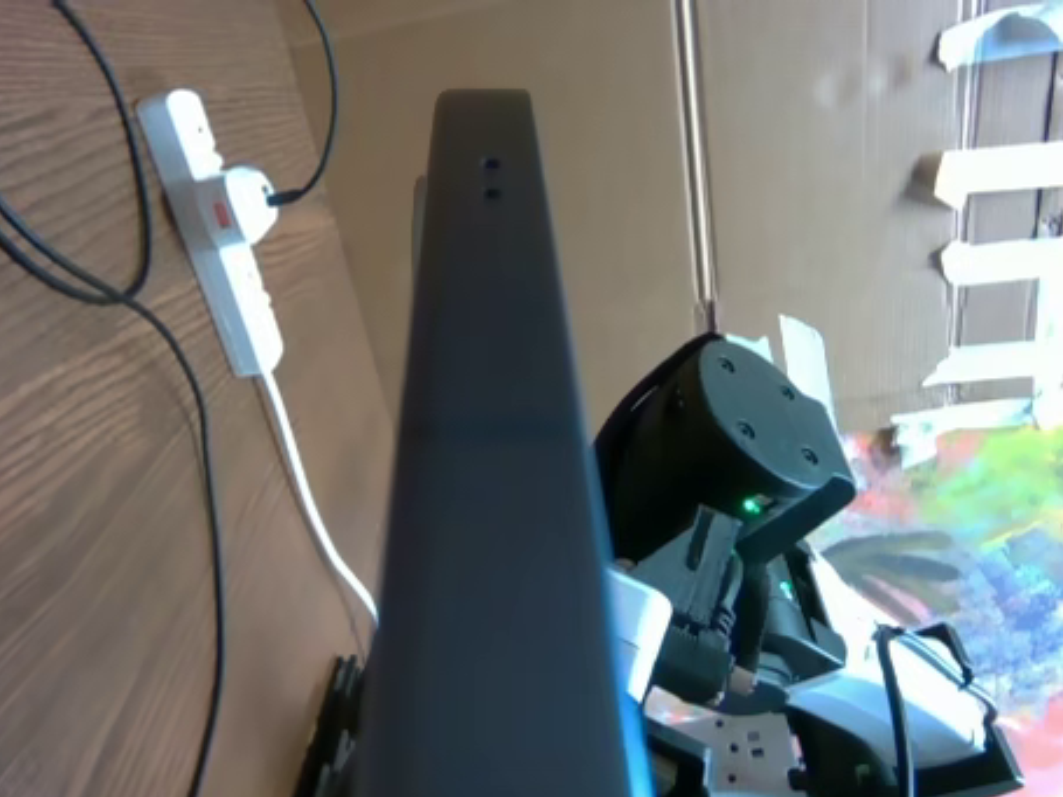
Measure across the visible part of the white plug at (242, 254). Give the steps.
Real span ≈ 20.1 cm
Opposite edges: (180, 89), (280, 354)
Span in the image = √((280 - 180)² + (354 - 89)²) = 283 px
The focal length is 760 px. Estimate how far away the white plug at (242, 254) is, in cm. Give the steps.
Distance = focal length × real span / span in the image = 760 × 20.1 / 283 = 54.0 cm
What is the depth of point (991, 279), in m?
0.941
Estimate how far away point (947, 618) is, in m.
1.173
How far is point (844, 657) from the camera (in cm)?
30.3
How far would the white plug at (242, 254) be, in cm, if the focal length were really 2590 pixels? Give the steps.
Distance = focal length × real span / span in the image = 2590 × 20.1 / 283 = 184.0 cm
